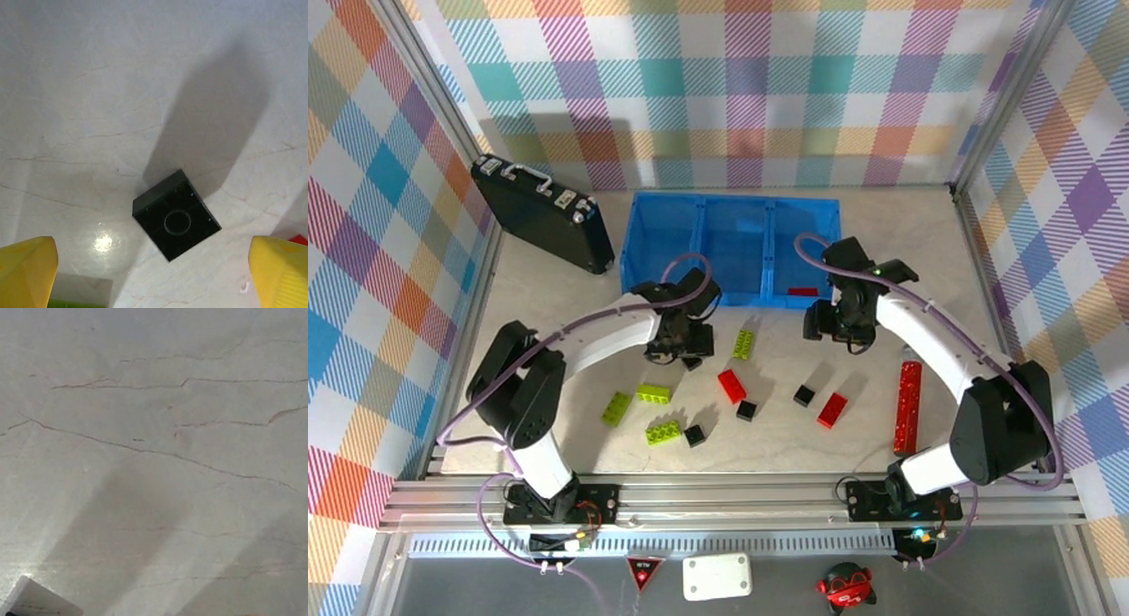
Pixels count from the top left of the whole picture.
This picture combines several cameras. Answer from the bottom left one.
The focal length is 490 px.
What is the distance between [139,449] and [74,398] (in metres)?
0.032

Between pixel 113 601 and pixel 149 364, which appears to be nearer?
pixel 149 364

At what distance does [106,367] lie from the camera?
18.5 centimetres

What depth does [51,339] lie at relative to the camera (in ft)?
0.595

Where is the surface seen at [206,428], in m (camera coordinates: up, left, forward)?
(0.013, -0.019, 0.193)

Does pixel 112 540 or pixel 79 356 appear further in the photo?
pixel 112 540

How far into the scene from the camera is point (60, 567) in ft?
0.678

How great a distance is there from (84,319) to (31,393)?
3.4cm

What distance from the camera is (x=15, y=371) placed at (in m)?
0.184

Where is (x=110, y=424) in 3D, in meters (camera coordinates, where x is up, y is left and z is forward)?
(0.015, 0.017, 0.191)

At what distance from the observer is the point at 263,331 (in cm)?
18.4

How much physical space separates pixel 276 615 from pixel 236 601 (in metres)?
0.017

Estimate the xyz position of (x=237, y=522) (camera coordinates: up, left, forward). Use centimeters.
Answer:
(-2.4, -3.2, 20.4)

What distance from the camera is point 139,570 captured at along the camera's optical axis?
20.8 centimetres

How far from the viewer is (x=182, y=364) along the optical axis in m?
0.186

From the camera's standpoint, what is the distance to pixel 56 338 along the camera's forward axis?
0.181 m

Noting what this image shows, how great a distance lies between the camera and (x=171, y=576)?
0.686 ft

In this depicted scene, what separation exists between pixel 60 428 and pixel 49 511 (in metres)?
0.036

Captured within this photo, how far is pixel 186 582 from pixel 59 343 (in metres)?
0.110

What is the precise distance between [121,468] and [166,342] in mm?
51

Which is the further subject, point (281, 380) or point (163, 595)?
point (163, 595)
